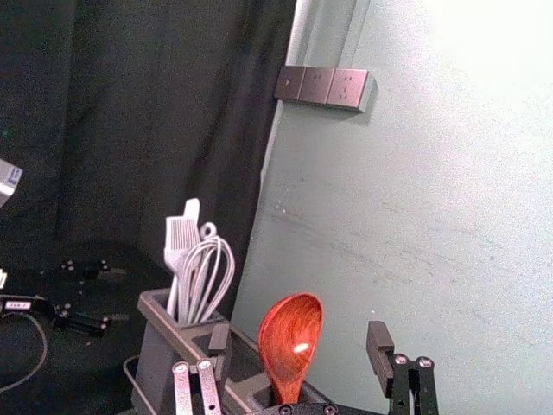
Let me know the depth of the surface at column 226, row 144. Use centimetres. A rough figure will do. 92 cm
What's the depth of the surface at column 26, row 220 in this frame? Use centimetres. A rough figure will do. 72 cm
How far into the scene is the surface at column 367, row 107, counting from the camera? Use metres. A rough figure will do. 0.80 m
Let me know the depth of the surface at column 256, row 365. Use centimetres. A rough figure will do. 29 cm
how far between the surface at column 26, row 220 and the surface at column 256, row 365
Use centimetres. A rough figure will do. 68 cm
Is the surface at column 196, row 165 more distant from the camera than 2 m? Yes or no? No
